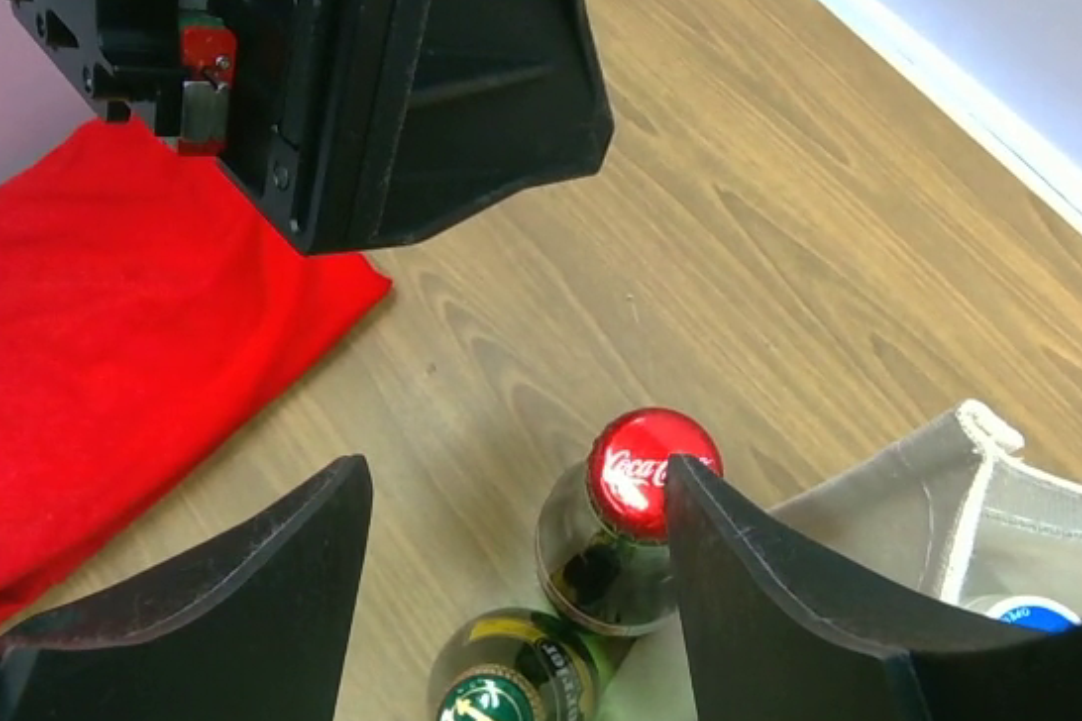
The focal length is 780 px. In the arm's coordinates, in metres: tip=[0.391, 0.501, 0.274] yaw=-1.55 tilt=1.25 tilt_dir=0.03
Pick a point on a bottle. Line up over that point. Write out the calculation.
Bottle: at (516, 678)
Going straight down, the gripper lands at: (533, 555)
Gap right in the image ≈ -0.003 m
Gap up in the image ≈ -0.036 m
Image right, in the arm's axes = (cos(yaw), sin(yaw)) = (cos(-1.55), sin(-1.55)) = (0.021, -1.000)
Image up, in the arm's axes = (-sin(yaw), cos(yaw)) = (1.000, 0.021)
Move = gap right · image right + gap up · image up = -0.003 · (0.021, -1.000) + (-0.036) · (1.000, 0.021) = (-0.036, 0.002) m
Target = tip + move = (0.391, 0.501) + (-0.036, 0.002) = (0.355, 0.503) m
Length of the move = √((-0.036)² + 0.002²) = 0.036 m
Already lined up (within 0.02 m)? 0.036 ≥ 0.02, so no
